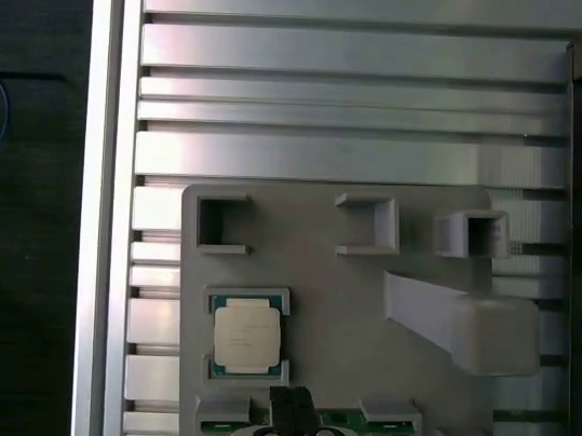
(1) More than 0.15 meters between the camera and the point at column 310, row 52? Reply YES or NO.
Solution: YES
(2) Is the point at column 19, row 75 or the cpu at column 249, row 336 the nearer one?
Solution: The cpu at column 249, row 336 is closer.
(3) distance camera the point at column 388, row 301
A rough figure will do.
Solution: Its depth is about 0.29 meters.
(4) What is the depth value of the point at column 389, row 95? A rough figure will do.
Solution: That's 0.31 meters.
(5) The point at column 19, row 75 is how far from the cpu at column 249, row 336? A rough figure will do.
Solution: Close to 1.17 meters.
